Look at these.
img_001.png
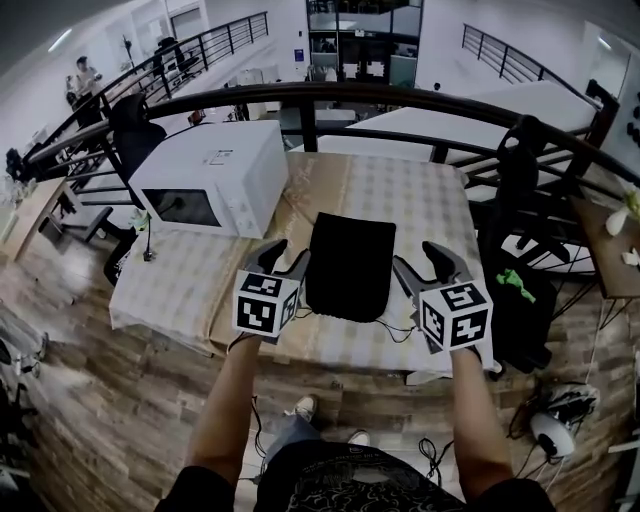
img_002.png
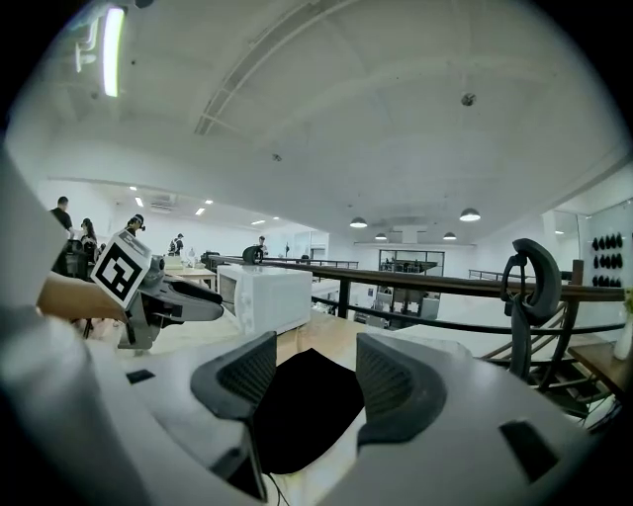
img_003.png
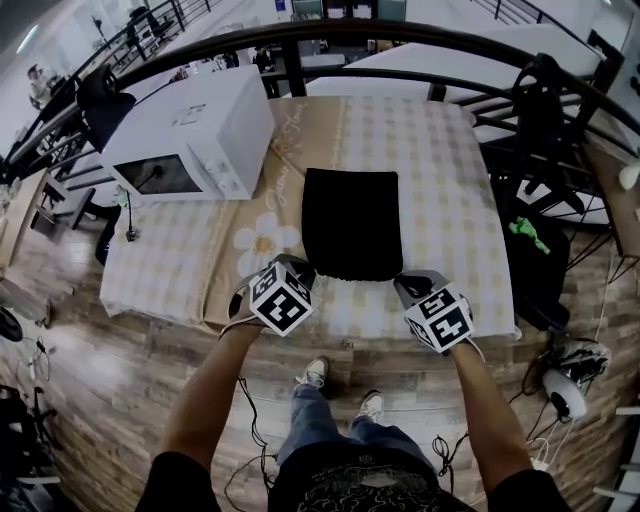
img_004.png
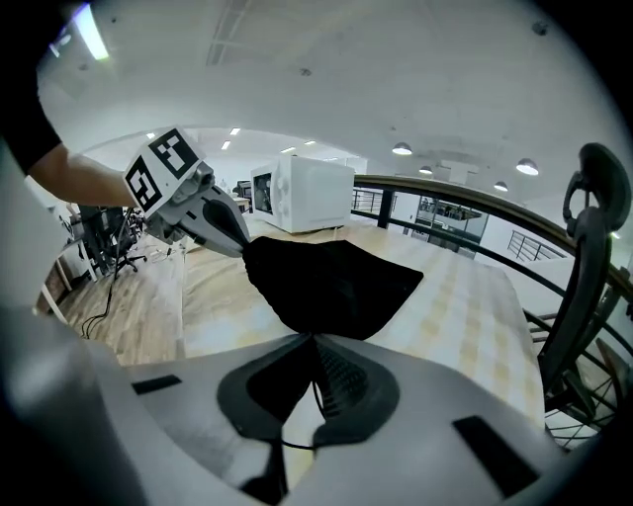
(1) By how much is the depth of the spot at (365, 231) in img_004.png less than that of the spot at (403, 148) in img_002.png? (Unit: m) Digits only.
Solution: 1.80
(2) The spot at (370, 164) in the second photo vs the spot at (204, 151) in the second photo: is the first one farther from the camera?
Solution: Yep.
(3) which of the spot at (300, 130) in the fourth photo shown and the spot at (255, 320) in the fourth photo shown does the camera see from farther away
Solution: spot at (300, 130) in the fourth photo shown
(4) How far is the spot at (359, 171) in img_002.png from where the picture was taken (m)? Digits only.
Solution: 3.26
